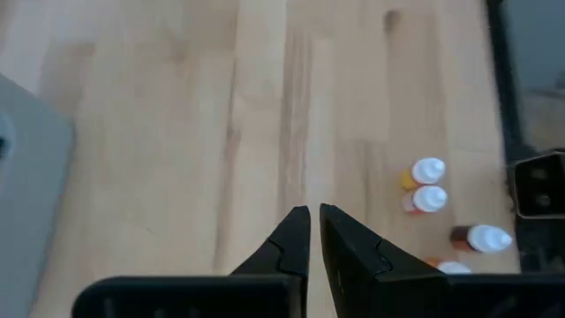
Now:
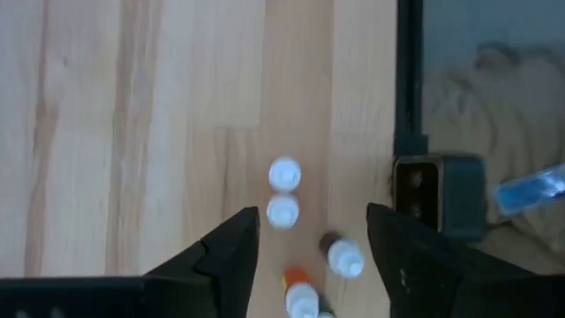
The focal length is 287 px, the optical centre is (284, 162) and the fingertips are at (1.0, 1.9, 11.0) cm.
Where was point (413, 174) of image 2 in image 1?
[534, 170]
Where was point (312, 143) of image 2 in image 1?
[432, 154]
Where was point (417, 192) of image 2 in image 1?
[541, 183]
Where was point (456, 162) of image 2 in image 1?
out of view
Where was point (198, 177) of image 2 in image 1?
[344, 179]
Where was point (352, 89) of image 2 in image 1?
[462, 114]
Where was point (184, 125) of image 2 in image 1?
[332, 140]
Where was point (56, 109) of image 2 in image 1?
[239, 131]
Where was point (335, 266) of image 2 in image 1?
[480, 243]
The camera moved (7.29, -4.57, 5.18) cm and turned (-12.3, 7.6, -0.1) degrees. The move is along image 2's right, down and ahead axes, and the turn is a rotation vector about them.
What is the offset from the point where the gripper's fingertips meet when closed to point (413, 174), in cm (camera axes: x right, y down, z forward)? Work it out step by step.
In image 1: (534, 170)
Lens distortion: small
With the camera's turn undone = (534, 170) rotated by (12.3, -7.6, 0.1) degrees = (477, 110)
Parallax in x = 477 - 413 = 64 px
Pixels from centre = 477 - 284 = 193 px
Depth = (focal length * move right - pixels from centre * move ahead) / parallax = (287 * 7.29 - 193 * 5.18) / 64 = (2092.23 - 999.74) / 64 = 1092.49 / 64 = 17.1 cm
Right of the camera = (x - centre x) * depth / focal length = (413 - 284) * 17.1 / 287 = 7.7 cm
Down from the camera = (y - centre y) * depth / focal length = (174 - 162) * 17.1 / 287 = 0.7 cm
From the fingertips = (right, down, depth) - fingertips = (7.7, 0.7, 17.1) - (1.0, 1.9, 11.0) = (6.7, -1.2, 6.1) cm
Is that point where the fingertips would close? no
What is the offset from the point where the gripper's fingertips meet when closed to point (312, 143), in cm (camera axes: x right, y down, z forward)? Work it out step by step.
In image 1: (432, 154)
Lens distortion: small
With the camera's turn undone = (432, 154) rotated by (12.3, -7.6, 0.1) degrees = (390, 93)
Parallax in x = 390 - 312 = 78 px
Pixels from centre = 390 - 284 = 106 px
Depth = (focal length * move right - pixels from centre * move ahead) / parallax = (287 * 7.29 - 106 * 5.18) / 78 = (2092.23 - 549.08) / 78 = 1543.15 / 78 = 19.8 cm
Right of the camera = (x - centre x) * depth / focal length = (312 - 284) * 19.8 / 287 = 1.9 cm
Down from the camera = (y - centre y) * depth / focal length = (143 - 162) * 19.8 / 287 = -1.3 cm
From the fingertips = (right, down, depth) - fingertips = (1.9, -1.3, 19.8) - (1.0, 1.9, 11.0) = (0.9, -3.2, 8.8) cm
Is that point where the fingertips would close? no
